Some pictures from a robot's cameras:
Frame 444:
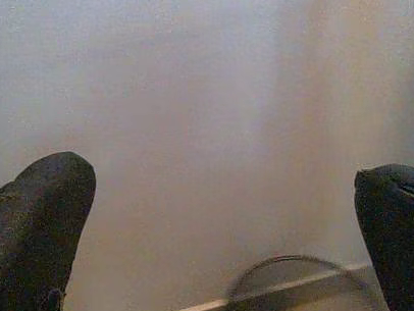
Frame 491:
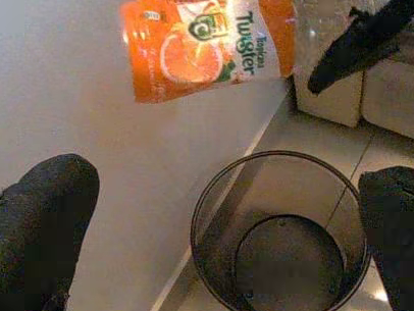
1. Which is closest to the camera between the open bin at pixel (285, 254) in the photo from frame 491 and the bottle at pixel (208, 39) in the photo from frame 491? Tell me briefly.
The bottle sits closer.
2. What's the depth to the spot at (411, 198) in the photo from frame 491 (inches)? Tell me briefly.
Depth: 3.3 inches.
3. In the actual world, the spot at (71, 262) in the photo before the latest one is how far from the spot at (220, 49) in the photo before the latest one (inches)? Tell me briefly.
Somewhere around 16.3 inches.
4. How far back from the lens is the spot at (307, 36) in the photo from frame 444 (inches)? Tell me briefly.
Roughly 19.3 inches from the viewpoint.
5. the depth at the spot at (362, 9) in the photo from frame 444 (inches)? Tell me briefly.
Somewhere near 19.2 inches.
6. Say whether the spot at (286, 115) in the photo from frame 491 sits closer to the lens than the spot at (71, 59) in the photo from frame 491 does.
No.
